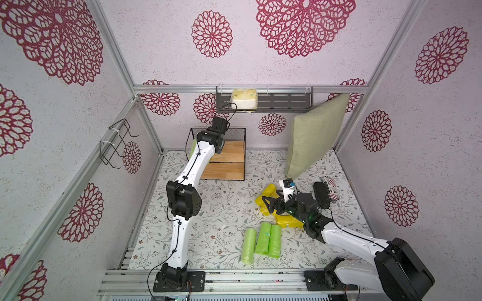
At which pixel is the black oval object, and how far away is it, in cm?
(323, 187), 103.3 cm
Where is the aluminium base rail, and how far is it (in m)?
(217, 281), 0.767 m
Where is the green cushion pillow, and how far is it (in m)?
(315, 130), 0.859 m
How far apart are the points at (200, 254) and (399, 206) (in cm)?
88.8
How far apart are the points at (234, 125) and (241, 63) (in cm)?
36.1
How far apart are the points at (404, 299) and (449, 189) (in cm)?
43.1
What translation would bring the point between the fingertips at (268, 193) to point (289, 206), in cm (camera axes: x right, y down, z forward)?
6.3, 3.5, -10.6
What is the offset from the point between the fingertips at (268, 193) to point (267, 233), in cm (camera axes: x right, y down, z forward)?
-0.5, 18.0, 0.6
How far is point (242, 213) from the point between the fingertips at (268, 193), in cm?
20.0
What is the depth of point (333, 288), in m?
0.683
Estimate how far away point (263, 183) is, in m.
1.065
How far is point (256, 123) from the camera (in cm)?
115.1
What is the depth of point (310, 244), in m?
0.853
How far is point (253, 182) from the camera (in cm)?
107.2
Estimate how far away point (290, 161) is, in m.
0.995
